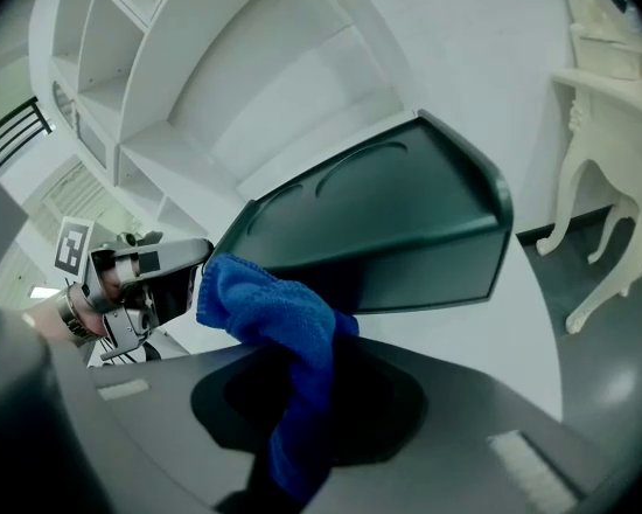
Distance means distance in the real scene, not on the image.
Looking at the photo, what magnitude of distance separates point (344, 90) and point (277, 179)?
1.218ft

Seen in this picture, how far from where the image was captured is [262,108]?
0.430 metres

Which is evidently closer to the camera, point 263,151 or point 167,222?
point 263,151

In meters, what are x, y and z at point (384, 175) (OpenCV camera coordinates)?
(0.045, -0.057, 0.113)

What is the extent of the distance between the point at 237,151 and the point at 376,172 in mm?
669

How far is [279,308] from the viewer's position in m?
0.084

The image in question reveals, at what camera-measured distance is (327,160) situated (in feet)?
0.584

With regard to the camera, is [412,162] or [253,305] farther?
[412,162]

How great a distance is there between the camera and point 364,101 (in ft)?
1.176

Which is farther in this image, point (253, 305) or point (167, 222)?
point (167, 222)

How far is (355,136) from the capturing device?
0.403m

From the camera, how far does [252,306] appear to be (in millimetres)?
82

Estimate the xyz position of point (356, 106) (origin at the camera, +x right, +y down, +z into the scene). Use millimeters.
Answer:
(98, -397, 373)

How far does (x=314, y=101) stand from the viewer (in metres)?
0.396

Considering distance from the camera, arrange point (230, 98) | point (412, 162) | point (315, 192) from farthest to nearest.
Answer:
point (230, 98) > point (315, 192) > point (412, 162)

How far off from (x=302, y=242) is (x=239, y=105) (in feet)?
2.076

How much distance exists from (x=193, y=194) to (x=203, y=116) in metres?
0.302

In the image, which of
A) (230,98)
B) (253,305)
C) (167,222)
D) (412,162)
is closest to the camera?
(253,305)

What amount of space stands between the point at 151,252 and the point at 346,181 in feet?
0.646

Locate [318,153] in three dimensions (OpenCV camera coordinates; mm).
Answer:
(-8, -319, 493)

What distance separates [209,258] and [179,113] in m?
0.752

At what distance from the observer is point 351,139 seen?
399mm

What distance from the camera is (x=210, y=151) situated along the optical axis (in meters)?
0.581
